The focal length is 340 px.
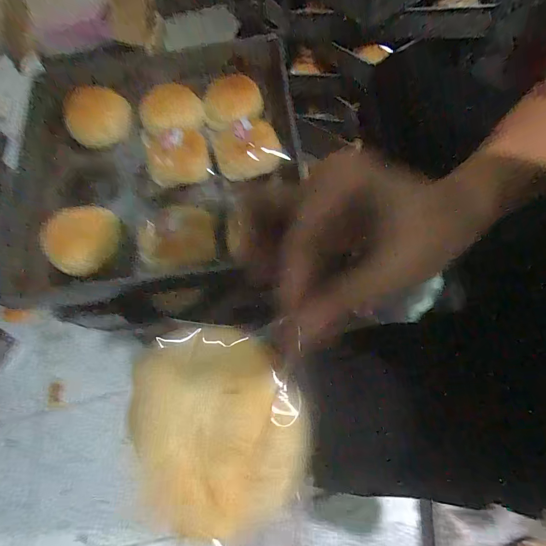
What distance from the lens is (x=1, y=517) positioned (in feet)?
2.264

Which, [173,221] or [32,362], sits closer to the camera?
[173,221]

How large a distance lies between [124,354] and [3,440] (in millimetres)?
297

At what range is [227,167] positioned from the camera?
1.600 ft

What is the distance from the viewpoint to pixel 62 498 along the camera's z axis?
70.0cm

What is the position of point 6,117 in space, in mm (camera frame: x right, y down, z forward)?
(-900, -523, 1161)

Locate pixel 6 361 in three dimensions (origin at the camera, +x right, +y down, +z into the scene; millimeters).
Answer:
(-615, 205, 795)

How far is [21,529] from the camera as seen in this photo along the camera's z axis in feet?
2.239

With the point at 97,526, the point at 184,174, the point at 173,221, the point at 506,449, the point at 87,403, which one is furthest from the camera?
the point at 87,403

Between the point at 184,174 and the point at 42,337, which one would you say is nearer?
the point at 184,174

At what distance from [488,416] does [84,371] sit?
2.630 feet

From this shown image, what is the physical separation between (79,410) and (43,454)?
105 mm

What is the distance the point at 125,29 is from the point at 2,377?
81.3 centimetres

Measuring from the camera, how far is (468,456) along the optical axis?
11.50 inches

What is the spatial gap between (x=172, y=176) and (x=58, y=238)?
0.560ft

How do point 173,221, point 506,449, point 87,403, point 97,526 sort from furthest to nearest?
point 87,403 > point 97,526 > point 173,221 > point 506,449

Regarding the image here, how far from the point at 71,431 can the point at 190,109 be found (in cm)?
71.5

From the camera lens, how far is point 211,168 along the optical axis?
484 millimetres

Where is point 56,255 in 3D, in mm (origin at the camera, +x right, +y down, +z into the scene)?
(-285, -23, 453)

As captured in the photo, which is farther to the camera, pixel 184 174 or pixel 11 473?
pixel 11 473

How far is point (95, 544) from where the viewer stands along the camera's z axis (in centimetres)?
66.4

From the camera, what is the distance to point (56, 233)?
44.9cm

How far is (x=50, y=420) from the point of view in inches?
30.09
